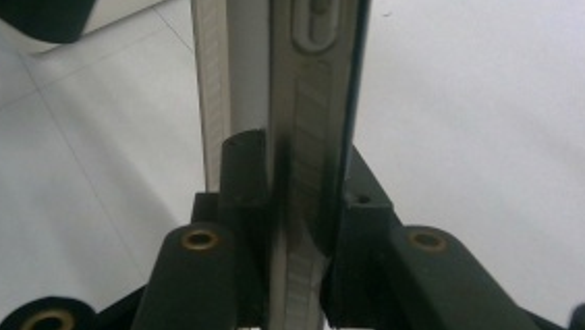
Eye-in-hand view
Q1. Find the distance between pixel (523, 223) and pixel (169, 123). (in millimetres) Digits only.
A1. 186

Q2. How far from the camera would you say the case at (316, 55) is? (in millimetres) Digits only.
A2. 57

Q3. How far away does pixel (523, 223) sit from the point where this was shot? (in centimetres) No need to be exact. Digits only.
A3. 23

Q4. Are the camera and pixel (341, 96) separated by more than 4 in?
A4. Nope.

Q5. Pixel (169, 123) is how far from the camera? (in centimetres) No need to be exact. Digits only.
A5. 25

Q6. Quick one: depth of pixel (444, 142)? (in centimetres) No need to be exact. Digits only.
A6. 25

